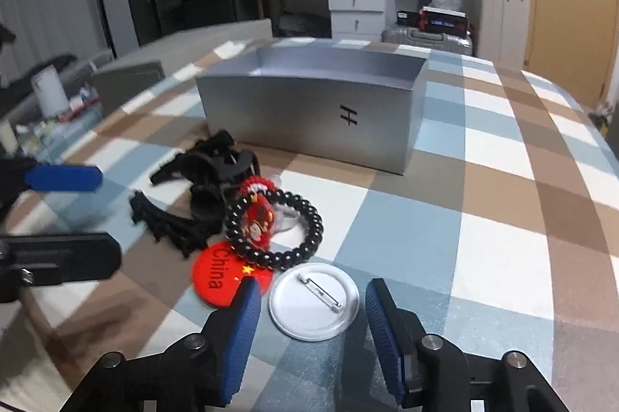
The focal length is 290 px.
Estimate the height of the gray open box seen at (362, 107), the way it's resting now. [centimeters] 6.4
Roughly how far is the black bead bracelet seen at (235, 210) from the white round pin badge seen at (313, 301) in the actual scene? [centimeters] 6.4
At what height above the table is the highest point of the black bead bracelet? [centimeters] 2.1
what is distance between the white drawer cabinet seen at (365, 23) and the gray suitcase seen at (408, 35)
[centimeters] 38.0
